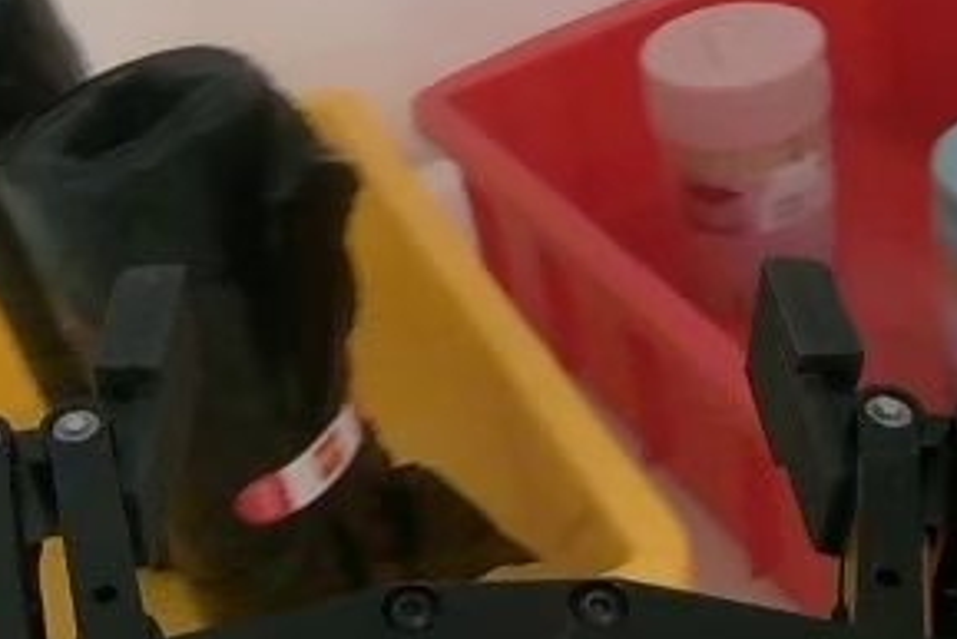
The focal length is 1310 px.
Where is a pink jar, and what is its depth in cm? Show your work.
Pixel: (740, 77)
Opposite edges: (673, 168), (830, 145)
Span in the image = sqrt((830 - 673)^2 + (168 - 145)^2) = 159 px
Real span ≈ 4.3 cm
Depth = focal length * real span / span in the image = 1310 * 4.3 / 159 = 35.4 cm
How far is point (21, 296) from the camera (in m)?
0.300
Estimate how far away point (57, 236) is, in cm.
20.1
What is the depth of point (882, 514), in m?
0.143
